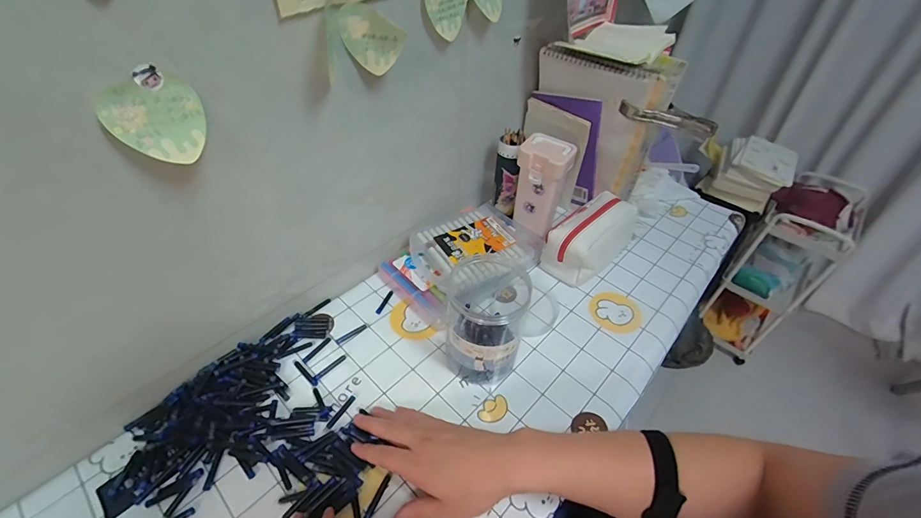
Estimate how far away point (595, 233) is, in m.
0.639
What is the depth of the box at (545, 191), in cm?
67.3
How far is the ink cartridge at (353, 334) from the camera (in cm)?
55.6
